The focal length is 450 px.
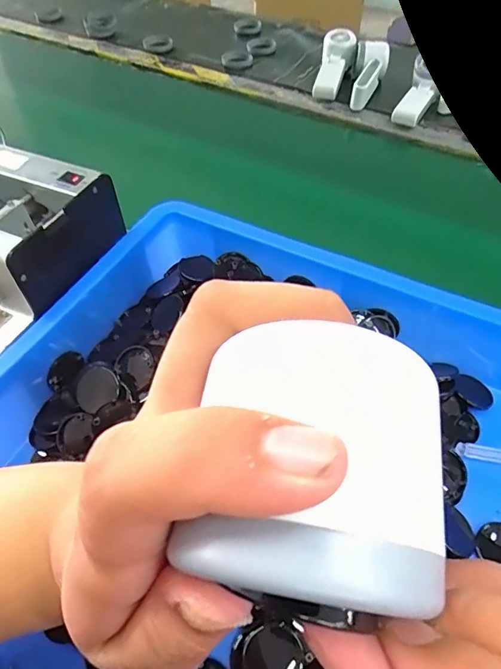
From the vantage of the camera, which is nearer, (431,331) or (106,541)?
(106,541)

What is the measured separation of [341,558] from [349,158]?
766 mm

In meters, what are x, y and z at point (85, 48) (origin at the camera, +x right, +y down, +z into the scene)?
(-0.349, -0.603, 0.952)

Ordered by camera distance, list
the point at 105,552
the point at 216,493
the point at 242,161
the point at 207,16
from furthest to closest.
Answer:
1. the point at 207,16
2. the point at 242,161
3. the point at 105,552
4. the point at 216,493

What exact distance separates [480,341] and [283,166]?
0.488 metres

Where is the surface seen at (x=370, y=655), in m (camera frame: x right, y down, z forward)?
(0.024, 0.063, 0.089)

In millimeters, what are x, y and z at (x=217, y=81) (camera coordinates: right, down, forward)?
(-60, -462, 825)

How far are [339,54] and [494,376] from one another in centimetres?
67.6

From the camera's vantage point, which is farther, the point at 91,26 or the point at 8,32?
the point at 8,32

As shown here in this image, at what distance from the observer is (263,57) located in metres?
0.910

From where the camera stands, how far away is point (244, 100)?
0.808m

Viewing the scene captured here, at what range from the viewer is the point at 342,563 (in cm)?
7.5

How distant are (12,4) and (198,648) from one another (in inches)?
58.71

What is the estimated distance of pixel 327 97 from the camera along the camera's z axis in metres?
0.784

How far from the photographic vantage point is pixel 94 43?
3.096ft

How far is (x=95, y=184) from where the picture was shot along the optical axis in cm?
38.6

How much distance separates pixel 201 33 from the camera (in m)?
1.077

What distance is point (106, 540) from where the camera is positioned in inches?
3.53

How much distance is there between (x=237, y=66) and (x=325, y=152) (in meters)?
0.290

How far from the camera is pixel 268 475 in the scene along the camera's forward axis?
70 mm

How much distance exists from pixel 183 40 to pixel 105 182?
2.801 feet

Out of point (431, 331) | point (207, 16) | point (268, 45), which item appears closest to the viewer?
point (431, 331)

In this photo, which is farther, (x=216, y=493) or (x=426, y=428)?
(x=426, y=428)
